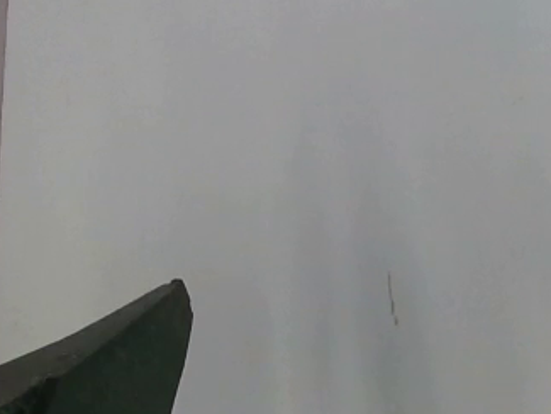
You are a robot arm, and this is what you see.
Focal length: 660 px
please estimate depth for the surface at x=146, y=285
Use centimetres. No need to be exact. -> 38 centimetres
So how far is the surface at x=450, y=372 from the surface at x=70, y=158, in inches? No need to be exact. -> 10 inches
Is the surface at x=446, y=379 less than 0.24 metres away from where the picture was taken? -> Nope
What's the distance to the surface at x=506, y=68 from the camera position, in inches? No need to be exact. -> 13 inches
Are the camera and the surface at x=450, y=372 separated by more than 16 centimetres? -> Yep
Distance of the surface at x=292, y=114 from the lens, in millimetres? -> 369 millimetres
